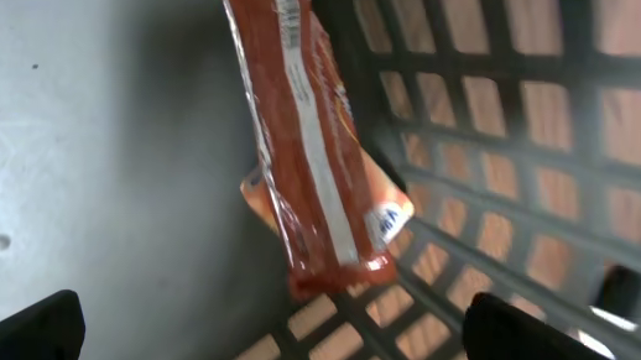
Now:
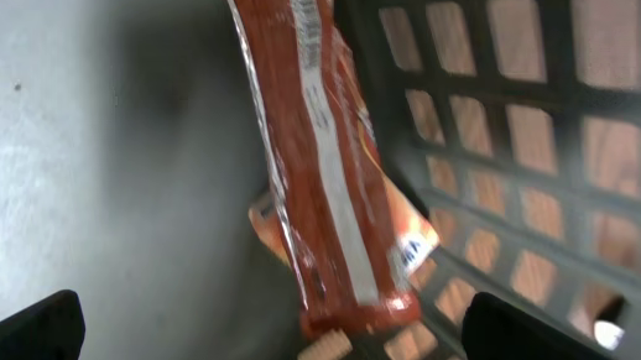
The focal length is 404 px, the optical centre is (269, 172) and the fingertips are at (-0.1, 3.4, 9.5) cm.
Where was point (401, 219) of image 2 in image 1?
[378, 189]
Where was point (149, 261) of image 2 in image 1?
[149, 229]
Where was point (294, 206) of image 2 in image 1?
[279, 171]
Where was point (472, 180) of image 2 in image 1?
[442, 151]
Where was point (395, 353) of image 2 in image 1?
[375, 312]
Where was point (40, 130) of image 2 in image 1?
[54, 106]
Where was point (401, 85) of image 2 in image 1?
[376, 67]
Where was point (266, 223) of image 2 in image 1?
[256, 192]
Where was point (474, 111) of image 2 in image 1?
[439, 87]
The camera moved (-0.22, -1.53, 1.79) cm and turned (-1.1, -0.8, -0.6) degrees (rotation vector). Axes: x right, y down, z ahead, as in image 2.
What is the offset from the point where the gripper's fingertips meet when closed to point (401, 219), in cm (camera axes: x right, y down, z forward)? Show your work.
In image 1: (378, 189)
Lens distortion: small
With the camera's turn undone = (378, 189) rotated by (1.1, 0.8, 0.6) degrees = (384, 182)
Disparity in y = 182 − 219 = -37 px
Pixels from centre = 182 − 172 = 10 px
Depth = (focal length × move down − pixels from centre × move ahead) / disparity = (404 × (-1.53) − 10 × 1.79) / (-37) = (-618.12 − 17.9) / (-37) = -636.02 / (-37) = 17.2 cm
Right of the camera = (x − centre x) × depth / focal length = (401 − 269) × 17.2 / 404 = 5.6 cm
Down from the camera = (y − centre y) × depth / focal length = (219 − 172) × 17.2 / 404 = 2.0 cm
Offset = (right, down, depth) − fingertips = (5.6, 2.0, 17.2) − (-0.1, 3.4, 9.5) = (5.7, -1.4, 7.7) cm
If I closed now, would that point be between the fingertips? no
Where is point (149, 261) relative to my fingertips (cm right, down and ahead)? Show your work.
In image 1: (149, 229)
Lens distortion: small
With the camera's turn undone = (149, 229) rotated by (1.1, 0.8, 0.6) degrees = (155, 220)
Disparity in y = 220 − 261 = -41 px
Pixels from centre = 220 − 172 = 48 px
Depth = (focal length × move down − pixels from centre × move ahead) / disparity = (404 × (-1.53) − 48 × 1.79) / (-41) = (-618.12 − 85.92) / (-41) = -704.04 / (-41) = 17.2 cm
Right of the camera = (x − centre x) × depth / focal length = (149 − 269) × 17.2 / 404 = -5.1 cm
Down from the camera = (y − centre y) × depth / focal length = (261 − 172) × 17.2 / 404 = 3.8 cm
Offset = (right, down, depth) − fingertips = (-5.1, 3.8, 17.2) − (-0.1, 3.4, 9.5) = (-5.0, 0.4, 7.7) cm
If I closed now, would that point be between the fingertips? no
